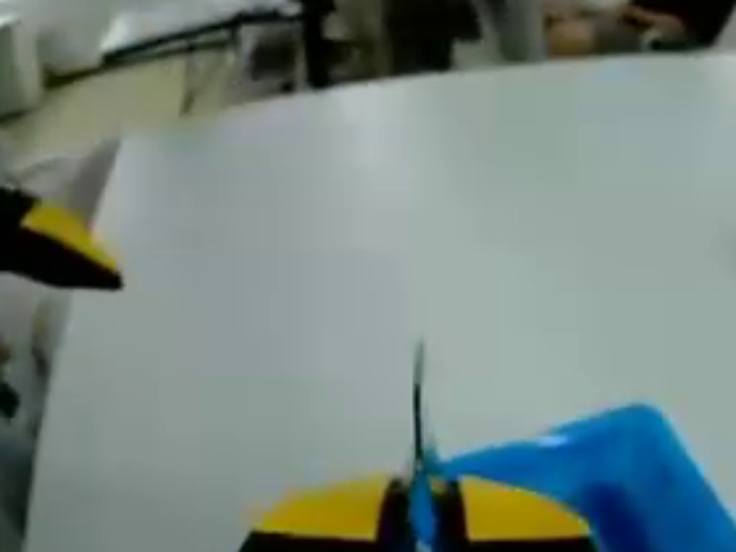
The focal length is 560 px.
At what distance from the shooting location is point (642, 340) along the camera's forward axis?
0.305m

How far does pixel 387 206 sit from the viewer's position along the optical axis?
45.3 centimetres

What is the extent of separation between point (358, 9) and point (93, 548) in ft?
8.805

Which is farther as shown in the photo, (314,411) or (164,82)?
(164,82)

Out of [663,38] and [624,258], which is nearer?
[624,258]

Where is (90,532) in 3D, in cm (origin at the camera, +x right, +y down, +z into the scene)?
(-13.9, 13.0, 23.2)

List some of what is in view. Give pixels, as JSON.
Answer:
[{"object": "tweezers", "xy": [416, 442]}]

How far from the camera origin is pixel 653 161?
48.4 cm

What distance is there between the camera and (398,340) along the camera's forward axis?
331mm

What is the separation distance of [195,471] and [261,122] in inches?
18.33

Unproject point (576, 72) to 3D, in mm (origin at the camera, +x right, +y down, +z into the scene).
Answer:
(296, -286, 713)

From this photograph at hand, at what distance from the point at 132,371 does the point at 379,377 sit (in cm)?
15.3

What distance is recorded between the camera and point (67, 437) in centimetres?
28.0

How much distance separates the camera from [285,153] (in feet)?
1.819

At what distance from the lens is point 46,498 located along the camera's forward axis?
0.246 m

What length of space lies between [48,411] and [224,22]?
0.557 meters

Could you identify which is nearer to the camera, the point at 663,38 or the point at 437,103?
the point at 437,103

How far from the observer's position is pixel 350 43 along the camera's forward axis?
253.2cm
